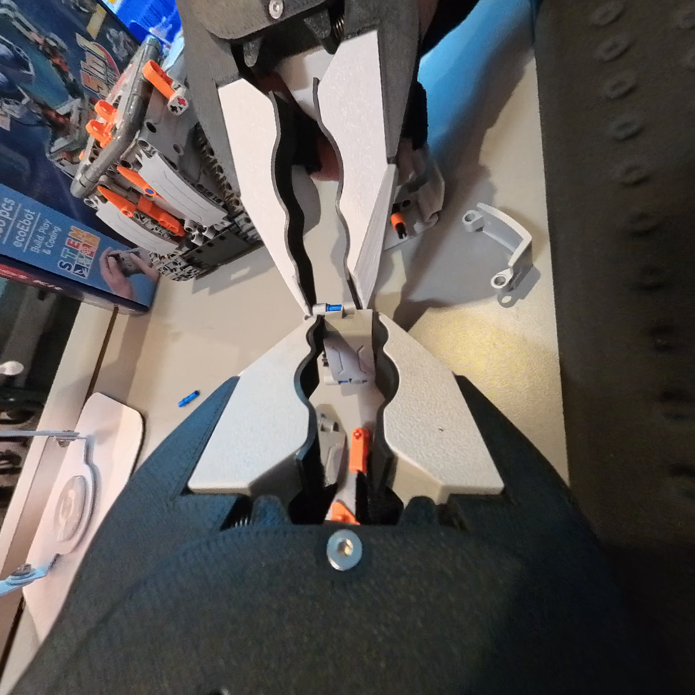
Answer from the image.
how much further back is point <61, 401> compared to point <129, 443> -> 14.4cm
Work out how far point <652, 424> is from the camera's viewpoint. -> 9.3cm
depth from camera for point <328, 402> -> 18.3cm
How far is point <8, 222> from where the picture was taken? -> 25.6cm
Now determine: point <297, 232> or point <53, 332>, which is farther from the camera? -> point <53, 332>
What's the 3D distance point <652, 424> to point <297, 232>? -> 15.3cm
